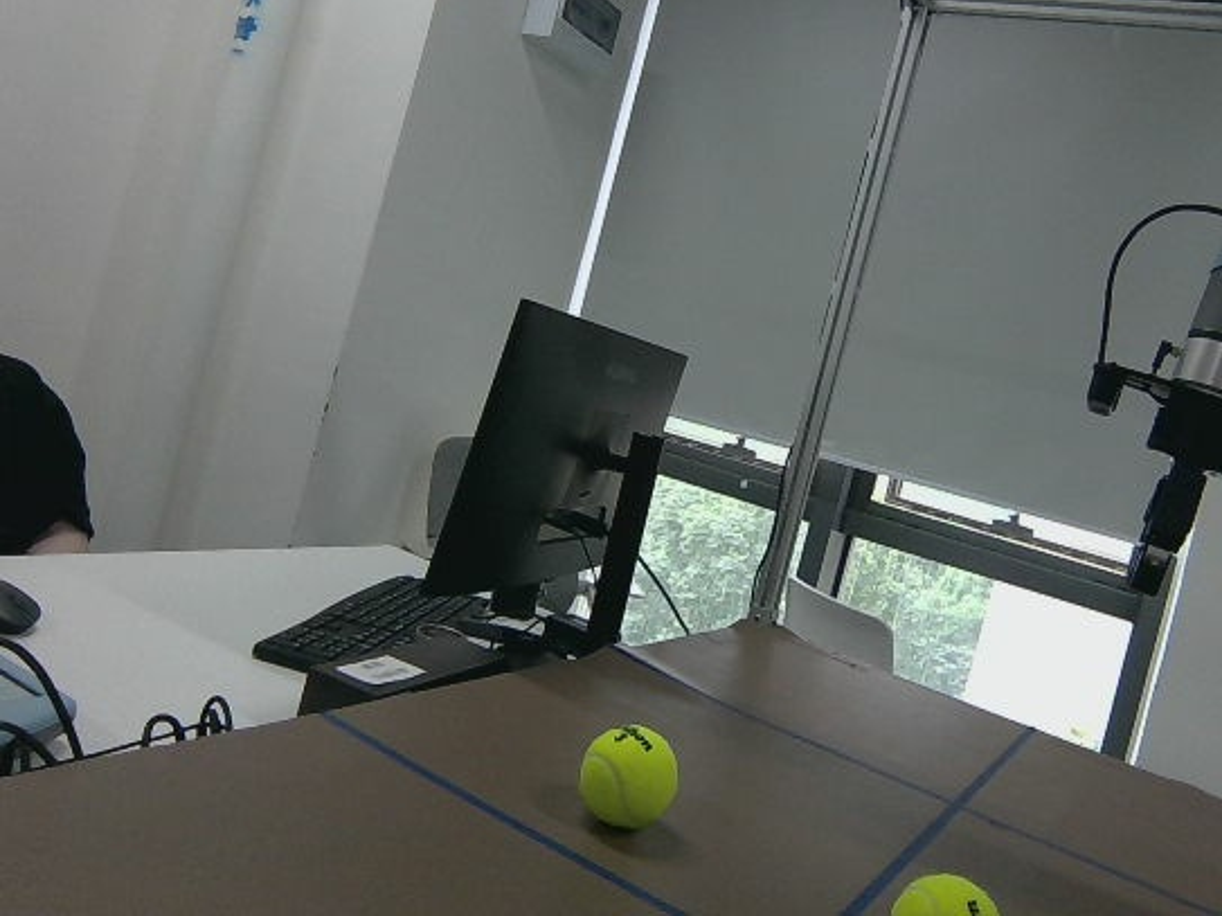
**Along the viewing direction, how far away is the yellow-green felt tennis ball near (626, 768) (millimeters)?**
Approx. 708 millimeters

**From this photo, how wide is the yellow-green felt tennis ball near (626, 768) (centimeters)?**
Approx. 6.7 centimeters

